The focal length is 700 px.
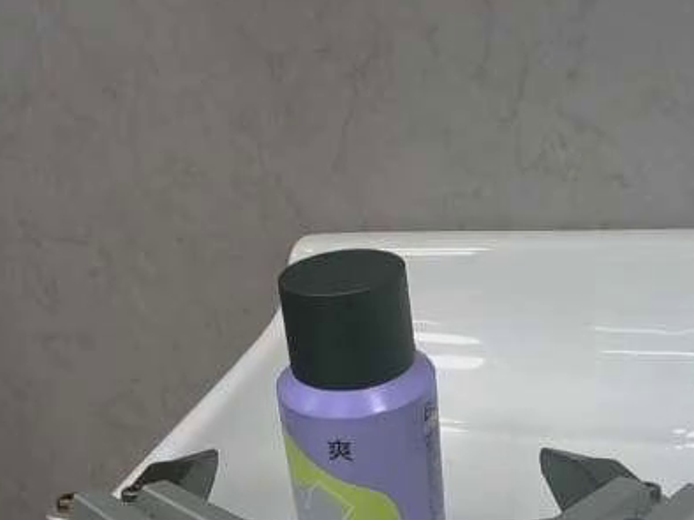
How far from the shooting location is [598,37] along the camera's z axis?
1.009 feet

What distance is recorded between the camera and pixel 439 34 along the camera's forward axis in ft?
1.07

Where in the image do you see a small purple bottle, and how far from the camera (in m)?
(360,423), 0.171 m

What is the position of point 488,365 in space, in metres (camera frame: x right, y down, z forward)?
(0.068, 0.051, 0.330)

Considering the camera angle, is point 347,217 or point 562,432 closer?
point 562,432

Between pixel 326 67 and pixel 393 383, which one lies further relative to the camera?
pixel 326 67

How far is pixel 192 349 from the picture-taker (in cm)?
45.0

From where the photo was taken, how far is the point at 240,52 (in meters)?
0.36

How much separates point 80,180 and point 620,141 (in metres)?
0.31

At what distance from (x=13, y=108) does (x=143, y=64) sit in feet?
0.33

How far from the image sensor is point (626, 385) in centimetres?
31.5

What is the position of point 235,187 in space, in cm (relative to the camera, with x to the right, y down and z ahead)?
(-6.3, -4.0, 39.4)

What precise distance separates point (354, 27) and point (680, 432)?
239 mm

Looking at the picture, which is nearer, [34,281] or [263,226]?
[263,226]

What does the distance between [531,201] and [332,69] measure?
0.388 ft

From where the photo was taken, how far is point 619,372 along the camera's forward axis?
31.7 centimetres

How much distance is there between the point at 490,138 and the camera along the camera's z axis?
0.34 meters

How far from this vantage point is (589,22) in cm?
30.7
